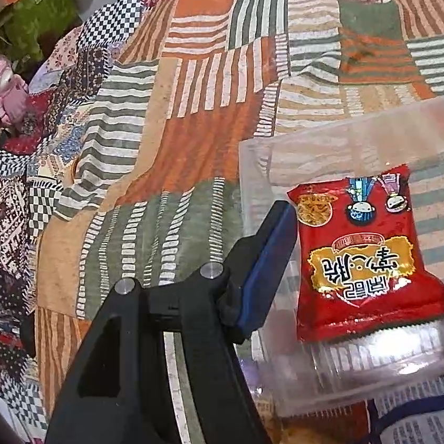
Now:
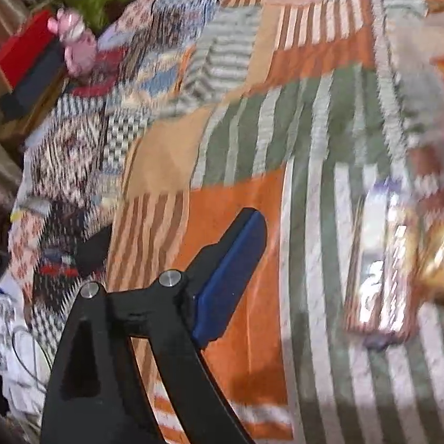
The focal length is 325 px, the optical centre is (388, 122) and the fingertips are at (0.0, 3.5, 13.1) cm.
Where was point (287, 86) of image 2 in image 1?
[150, 202]
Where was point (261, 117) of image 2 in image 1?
[125, 244]
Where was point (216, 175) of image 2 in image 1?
[94, 310]
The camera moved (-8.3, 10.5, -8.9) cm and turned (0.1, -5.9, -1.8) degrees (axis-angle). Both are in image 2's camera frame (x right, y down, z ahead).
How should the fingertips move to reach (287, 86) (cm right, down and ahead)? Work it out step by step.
Same point in image 1: (150, 202)
Lens distortion: too large to triangulate
Depth ≈ 33.8 cm
Right of the camera ≈ -10.9 cm
Down from the camera ≈ -4.0 cm
Offset = (right, down, depth) − fingertips = (-10.9, -4.0, 33.8) − (0.0, 3.5, 13.1) = (-10.9, -7.5, 20.7) cm
Between the fingers? no
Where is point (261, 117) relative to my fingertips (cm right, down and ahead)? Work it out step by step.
Same point in image 1: (125, 244)
Lens distortion: too large to triangulate
Depth ≈ 30.6 cm
Right of the camera ≈ -12.6 cm
Down from the camera ≈ -0.5 cm
Offset = (right, down, depth) − fingertips = (-12.6, -0.5, 30.6) − (0.0, 3.5, 13.1) = (-12.6, -4.0, 17.5) cm
Between the fingers? no
